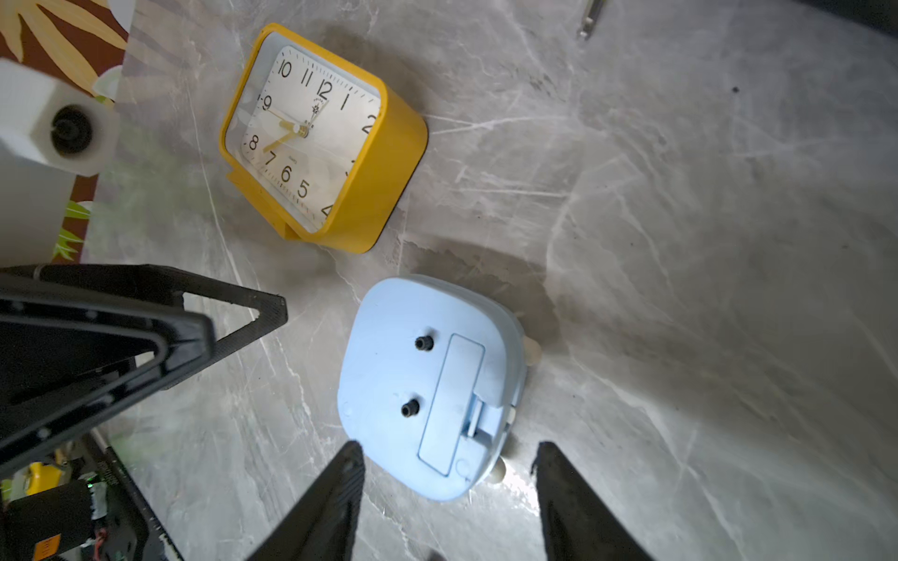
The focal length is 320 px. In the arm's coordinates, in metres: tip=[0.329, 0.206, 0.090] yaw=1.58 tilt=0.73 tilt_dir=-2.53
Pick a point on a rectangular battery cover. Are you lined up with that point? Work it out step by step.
Rectangular battery cover: pixel (452, 398)
Spot straight below the gripper: (495, 419)
Error right in the picture ~ -0.020 m
Error up in the picture ~ 0.006 m
Picture right, in the arm's axes = (cos(yaw), sin(yaw)) = (cos(1.58), sin(1.58)) = (-0.009, 1.000)
Picture up, in the arm's axes = (-sin(yaw), cos(yaw)) = (-1.000, -0.009)
Move = error right * picture right + error up * picture up = -0.020 * (-0.009, 1.000) + 0.006 * (-1.000, -0.009) = (-0.006, -0.020) m
Goal = tip + move = (0.329, 0.206) + (-0.006, -0.020) = (0.323, 0.186) m
Length of the move = sqrt((-0.006)**2 + (-0.020)**2) = 0.021 m
Lined up (within 0.02 m)? 0.021 >= 0.02, so no
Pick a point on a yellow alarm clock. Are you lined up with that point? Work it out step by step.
Yellow alarm clock: pixel (316, 140)
Spot straight below the gripper: (495, 419)
Error right in the picture ~ -0.124 m
Error up in the picture ~ 0.149 m
Picture right, in the arm's axes = (cos(yaw), sin(yaw)) = (cos(1.58), sin(1.58)) = (-0.009, 1.000)
Picture up, in the arm's axes = (-sin(yaw), cos(yaw)) = (-1.000, -0.009)
Move = error right * picture right + error up * picture up = -0.124 * (-0.009, 1.000) + 0.149 * (-1.000, -0.009) = (-0.148, -0.125) m
Goal = tip + move = (0.329, 0.206) + (-0.148, -0.125) = (0.181, 0.081) m
Length of the move = sqrt((-0.148)**2 + (-0.125)**2) = 0.194 m
Lined up (within 0.02 m)? 0.194 >= 0.02, so no
